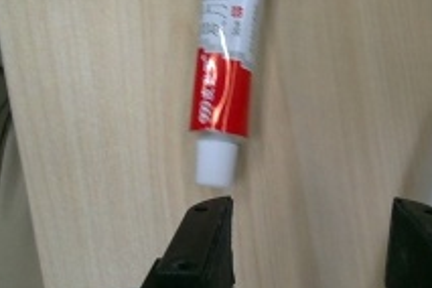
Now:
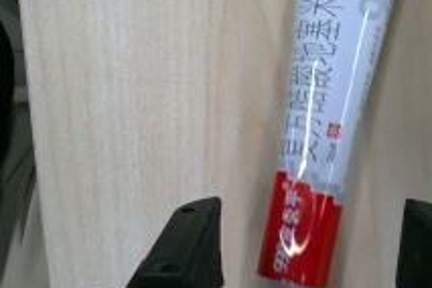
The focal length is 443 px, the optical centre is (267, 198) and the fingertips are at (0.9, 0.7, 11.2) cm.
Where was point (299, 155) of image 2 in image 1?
[212, 33]
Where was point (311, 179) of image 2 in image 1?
[222, 50]
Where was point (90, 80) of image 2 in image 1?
[45, 1]
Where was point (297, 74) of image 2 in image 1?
out of view
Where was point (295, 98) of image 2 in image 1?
out of view
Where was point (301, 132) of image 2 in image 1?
[212, 16]
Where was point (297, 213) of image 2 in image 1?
[214, 77]
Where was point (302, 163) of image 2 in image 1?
[215, 39]
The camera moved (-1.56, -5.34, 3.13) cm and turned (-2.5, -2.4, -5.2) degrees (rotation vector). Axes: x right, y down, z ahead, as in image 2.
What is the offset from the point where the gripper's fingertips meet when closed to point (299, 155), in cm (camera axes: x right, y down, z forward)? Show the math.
In image 1: (212, 33)
Lens distortion: small
With the camera's turn undone = (212, 33) rotated by (2.5, 2.4, 5.2) degrees = (246, 8)
Shift in y = 8 - 155 = -147 px
Pixels from centre = 8 - 198 = -190 px
Depth = (focal length * move down - pixels from centre * move ahead) / shift = (443 * (-5.34) - (-190) * 3.13) / (-147) = (-2365.62 - (-594.7)) / (-147) = -1770.92 / (-147) = 12.0 cm
Right of the camera = (x - centre x) * depth / focal length = (299 - 267) * 12.0 / 443 = 0.9 cm
Down from the camera = (y - centre y) * depth / focal length = (155 - 198) * 12.0 / 443 = -1.2 cm
From the fingertips = (right, down, depth) - fingertips = (0.9, -1.2, 12.0) - (0.9, 0.7, 11.2) = (0.0, -1.9, 0.8) cm
Would closing now pinch that exact spot? maybe
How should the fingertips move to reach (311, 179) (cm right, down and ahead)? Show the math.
In image 1: (222, 50)
Lens distortion: small
With the camera's turn undone = (222, 50) rotated by (2.5, 2.4, 5.2) degrees = (255, 26)
Shift in y = 26 - 179 = -153 px
Pixels from centre = 26 - 198 = -172 px
Depth = (focal length * move down - pixels from centre * move ahead) / shift = (443 * (-5.34) - (-172) * 3.13) / (-153) = (-2365.62 - (-538.36)) / (-153) = -1827.26 / (-153) = 11.9 cm
Right of the camera = (x - centre x) * depth / focal length = (311 - 267) * 11.9 / 443 = 1.2 cm
Down from the camera = (y - centre y) * depth / focal length = (179 - 198) * 11.9 / 443 = -0.5 cm
From the fingertips = (right, down, depth) - fingertips = (1.2, -0.5, 11.9) - (0.9, 0.7, 11.2) = (0.3, -1.2, 0.7) cm
Would closing now pinch that exact spot? maybe
